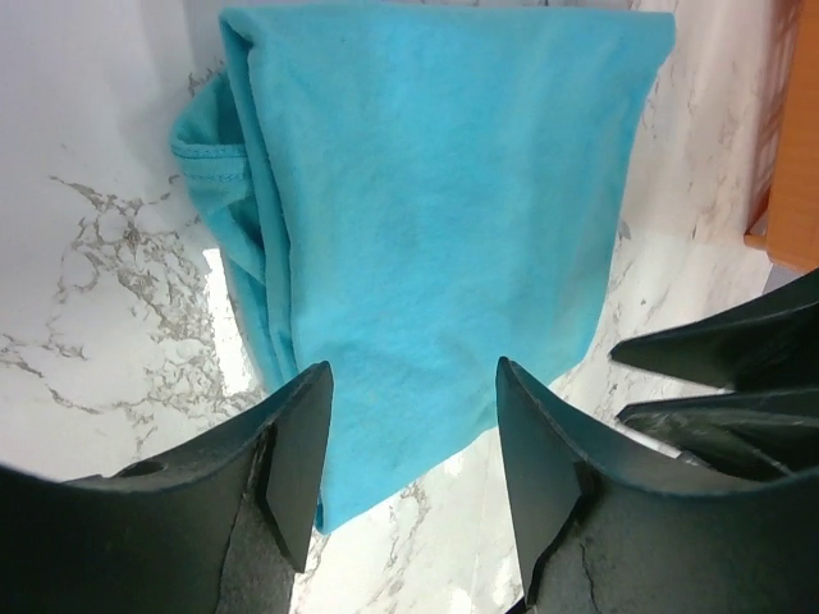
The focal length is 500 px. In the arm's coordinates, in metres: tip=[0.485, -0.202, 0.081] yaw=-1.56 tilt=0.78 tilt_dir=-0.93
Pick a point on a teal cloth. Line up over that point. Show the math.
Teal cloth: at (405, 169)
Going straight down, the gripper lands at: (331, 317)
Offset right in the image ~ 0.038 m
Offset up in the image ~ 0.048 m
Image right, in the arm's axes = (cos(yaw), sin(yaw)) = (cos(-1.56), sin(-1.56)) = (0.011, -1.000)
Image up, in the arm's axes = (-sin(yaw), cos(yaw)) = (1.000, 0.011)
Move = offset right * image right + offset up * image up = 0.038 * (0.011, -1.000) + 0.048 * (1.000, 0.011) = (0.048, -0.037) m
Goal = tip + move = (0.485, -0.202) + (0.048, -0.037) = (0.533, -0.239) m
Length of the move = sqrt(0.048**2 + (-0.037)**2) = 0.061 m
Lined up before moving (within 0.02 m)? 0.061 >= 0.02, so no
